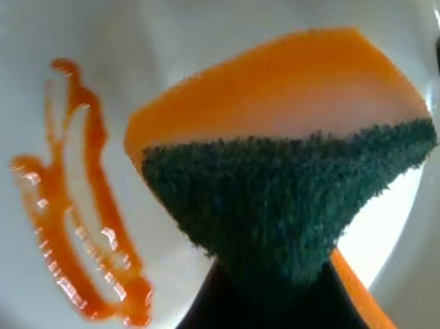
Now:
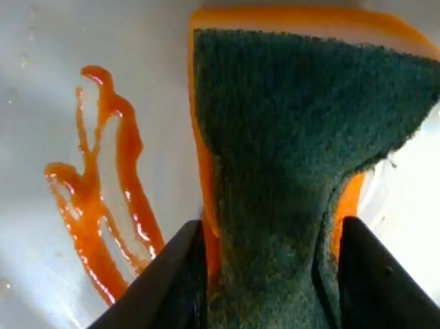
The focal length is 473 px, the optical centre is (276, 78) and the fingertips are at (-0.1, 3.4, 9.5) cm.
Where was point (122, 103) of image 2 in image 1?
[90, 95]
